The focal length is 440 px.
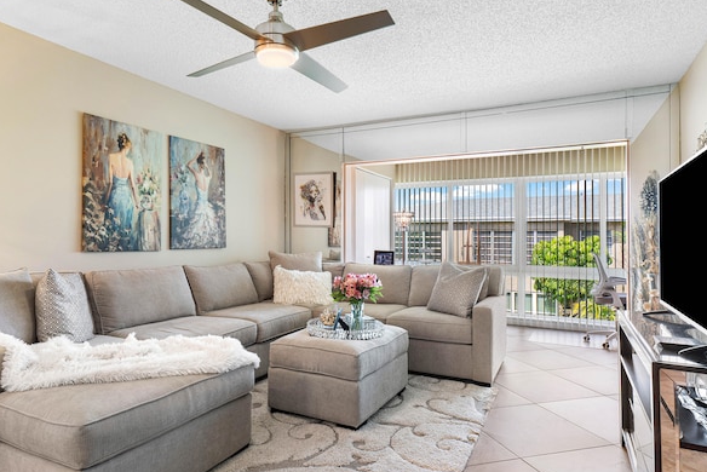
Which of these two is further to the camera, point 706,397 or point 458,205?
point 458,205

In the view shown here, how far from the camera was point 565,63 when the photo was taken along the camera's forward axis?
11.6 feet

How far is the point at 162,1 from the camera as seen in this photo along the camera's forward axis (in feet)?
8.42

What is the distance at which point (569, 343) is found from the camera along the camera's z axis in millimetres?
4791

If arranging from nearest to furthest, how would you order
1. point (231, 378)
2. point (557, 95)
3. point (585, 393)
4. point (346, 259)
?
point (231, 378), point (585, 393), point (557, 95), point (346, 259)

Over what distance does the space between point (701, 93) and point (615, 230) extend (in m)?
2.29

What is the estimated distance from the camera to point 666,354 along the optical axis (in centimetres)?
160

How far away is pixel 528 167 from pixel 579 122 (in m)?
1.33

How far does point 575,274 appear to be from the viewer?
5424mm

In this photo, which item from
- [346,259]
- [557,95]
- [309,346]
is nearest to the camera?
[309,346]

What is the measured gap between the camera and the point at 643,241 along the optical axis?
4.08 metres

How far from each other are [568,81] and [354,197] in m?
2.69

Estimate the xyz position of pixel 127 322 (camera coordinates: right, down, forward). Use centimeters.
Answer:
(-162, 62, 308)

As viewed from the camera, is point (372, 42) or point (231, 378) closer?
point (231, 378)

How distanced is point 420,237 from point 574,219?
1958 millimetres

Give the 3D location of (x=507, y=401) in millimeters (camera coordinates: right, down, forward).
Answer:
(1079, 1158, 3062)

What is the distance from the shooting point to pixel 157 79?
384 centimetres

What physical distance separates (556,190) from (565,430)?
3.75 meters

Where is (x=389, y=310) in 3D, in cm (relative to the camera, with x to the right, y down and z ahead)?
(32, 67, 392)

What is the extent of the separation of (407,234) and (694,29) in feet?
12.8

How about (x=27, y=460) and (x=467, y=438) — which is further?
(x=467, y=438)

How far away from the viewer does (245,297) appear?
417 cm

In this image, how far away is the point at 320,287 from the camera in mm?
4310
